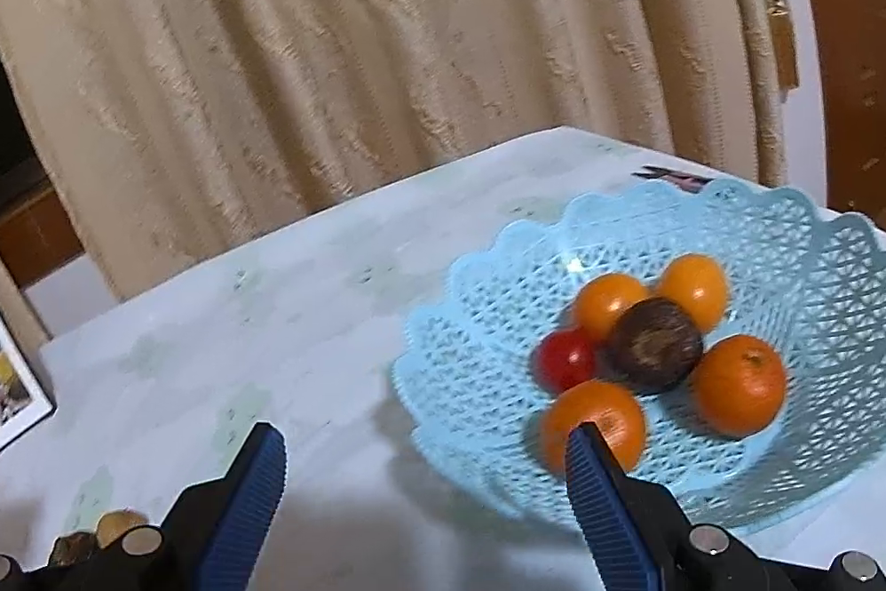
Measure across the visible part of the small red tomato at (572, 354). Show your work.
True size ≈ 2.8 cm
Endpoints: (536, 372), (593, 345)
Size in the image = √((593 − 536)² + (372 − 345)²) = 63 px
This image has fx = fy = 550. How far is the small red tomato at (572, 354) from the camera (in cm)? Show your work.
Depth = focal length × true size / size in the image = 550 × 2.8 / 63 = 24.4 cm
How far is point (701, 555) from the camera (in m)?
0.07
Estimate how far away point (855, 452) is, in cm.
12.3
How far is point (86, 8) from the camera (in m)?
0.55
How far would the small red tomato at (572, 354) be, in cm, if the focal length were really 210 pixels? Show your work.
Depth = focal length × true size / size in the image = 210 × 2.8 / 63 = 9.3 cm
